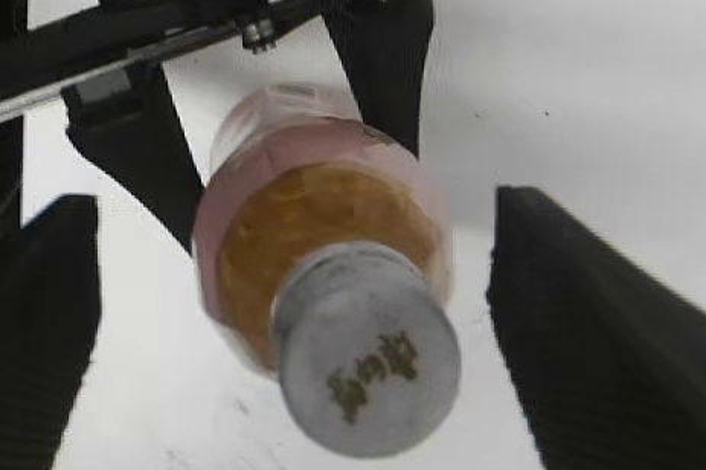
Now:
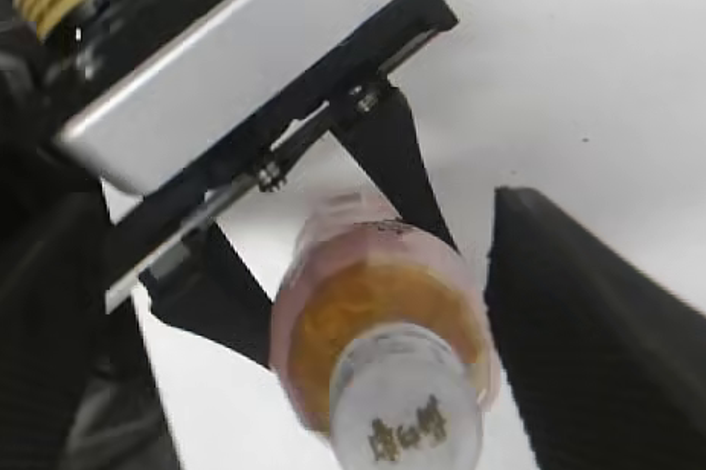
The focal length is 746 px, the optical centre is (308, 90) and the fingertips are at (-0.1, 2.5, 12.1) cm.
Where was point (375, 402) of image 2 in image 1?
[342, 331]
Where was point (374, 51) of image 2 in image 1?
out of view
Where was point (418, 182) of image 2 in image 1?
[410, 97]
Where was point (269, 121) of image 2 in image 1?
out of view
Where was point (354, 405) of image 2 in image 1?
[316, 330]
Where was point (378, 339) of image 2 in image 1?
[349, 258]
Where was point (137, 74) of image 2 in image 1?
out of view
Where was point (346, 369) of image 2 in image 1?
[307, 285]
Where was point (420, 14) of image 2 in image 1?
out of view
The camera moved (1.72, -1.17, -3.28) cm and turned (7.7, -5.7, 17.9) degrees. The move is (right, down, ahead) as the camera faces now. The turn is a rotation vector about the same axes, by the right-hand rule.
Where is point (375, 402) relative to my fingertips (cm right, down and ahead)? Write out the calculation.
Match in image 1: (342, 331)
Lens distortion: small
Without the rotation = (342, 331) rotated by (-7.7, 5.7, -17.9) degrees = (514, 414)
Parallax in x = 514 − 375 = 139 px
Pixels from centre = 514 − 308 = 206 px
Depth = (focal length × move right − pixels from centre × move ahead) ÷ parallax = (746 × 1.72 − 206 × (-3.28)) ÷ 139 = (1283.12 − (-675.68)) ÷ 139 = 1958.8 ÷ 139 = 14.1 cm
Right of the camera = (x − centre x) × depth ÷ focal length = (375 − 308) × 14.1 ÷ 746 = 1.3 cm
Down from the camera = (y − centre y) × depth ÷ focal length = (402 − 90) × 14.1 ÷ 746 = 5.9 cm
Offset = (right, down, depth) − fingertips = (1.3, 5.9, 14.1) − (-0.1, 2.5, 12.1) = (1.4, 3.4, 2.0) cm
Between the fingers? no
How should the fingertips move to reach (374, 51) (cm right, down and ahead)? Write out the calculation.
Match in image 1: out of view, so can't triangulate
Depth ≈ 23.5 cm
Right of the camera = (x − centre x) × depth ÷ focal length = (374 − 308) × 23.5 ÷ 746 = 2.1 cm
Down from the camera = (y − centre y) × depth ÷ focal length = (51 − 90) × 23.5 ÷ 746 = -1.2 cm
Offset = (right, down, depth) − fingertips = (2.1, -1.2, 23.5) − (-0.1, 2.5, 12.1) = (2.2, -3.7, 11.4) cm
Between the fingers? no
